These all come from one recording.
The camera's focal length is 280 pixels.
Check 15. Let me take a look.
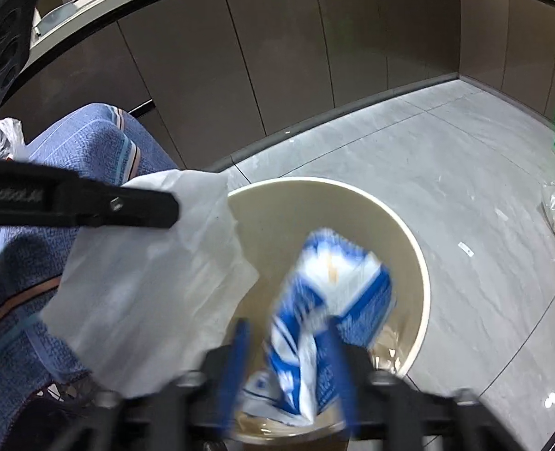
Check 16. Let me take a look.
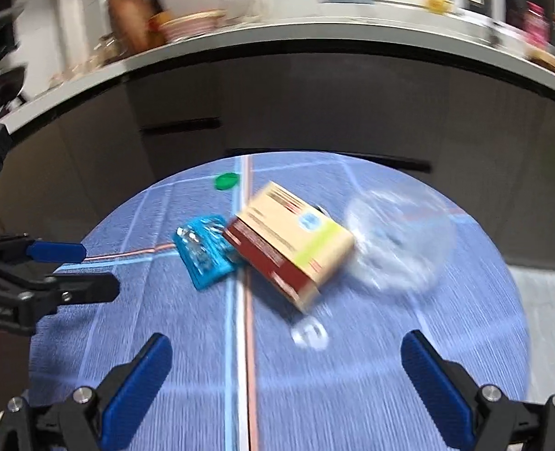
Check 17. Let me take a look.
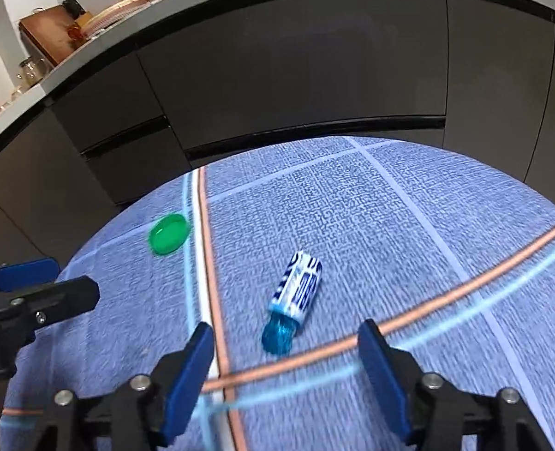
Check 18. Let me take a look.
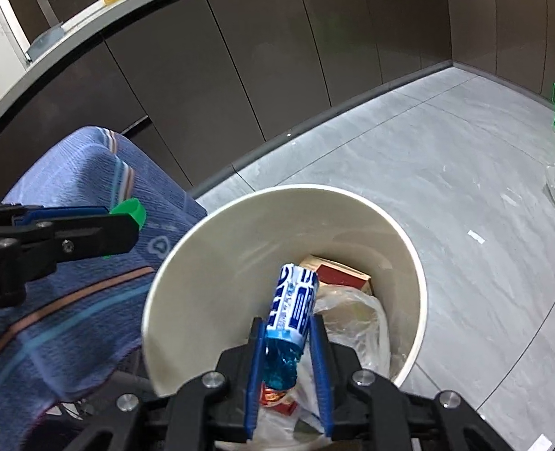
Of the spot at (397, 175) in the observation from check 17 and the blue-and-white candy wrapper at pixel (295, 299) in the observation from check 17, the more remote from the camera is the spot at (397, 175) in the observation from check 17.
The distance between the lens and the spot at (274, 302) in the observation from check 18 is 4.8 inches.
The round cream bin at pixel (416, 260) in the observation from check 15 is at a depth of 6.4 inches.
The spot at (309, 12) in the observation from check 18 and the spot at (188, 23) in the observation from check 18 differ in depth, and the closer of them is the spot at (188, 23) in the observation from check 18.
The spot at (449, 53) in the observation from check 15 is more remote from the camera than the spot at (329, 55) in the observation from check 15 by 9.1 inches.
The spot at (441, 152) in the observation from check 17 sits 8.6 inches from the camera.
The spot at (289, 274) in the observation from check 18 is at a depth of 5.1 inches.
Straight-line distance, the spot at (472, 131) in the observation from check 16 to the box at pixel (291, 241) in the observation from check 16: 29.3 inches.
